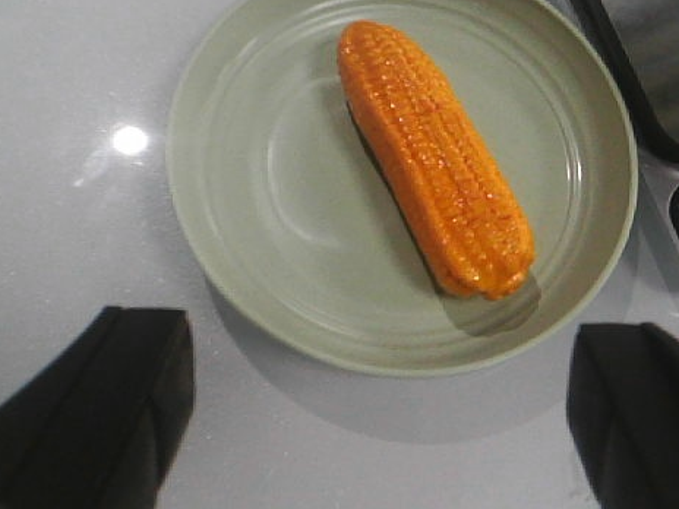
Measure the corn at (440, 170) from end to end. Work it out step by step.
Real size ≈ 13.4 cm
Endpoints: (365, 21), (504, 296)
Size in the image = √((504 - 365)² + (296 - 21)²) = 308 px
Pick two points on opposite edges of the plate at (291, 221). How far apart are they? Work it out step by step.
Real size ≈ 19.5 cm
Endpoints: (169, 165), (634, 165)
Size in the image = 634 - 169 = 465 px
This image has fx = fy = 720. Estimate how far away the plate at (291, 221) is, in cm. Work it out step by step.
Distance from the camera = focal length × real size / size in the image = 720 × 19.5 / 465 = 30.2 cm
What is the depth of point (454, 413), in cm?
29.1
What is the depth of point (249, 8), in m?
0.325
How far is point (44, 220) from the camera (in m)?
0.304
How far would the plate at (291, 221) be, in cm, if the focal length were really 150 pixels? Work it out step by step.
Distance from the camera = focal length × real size / size in the image = 150 × 19.5 / 465 = 6.3 cm
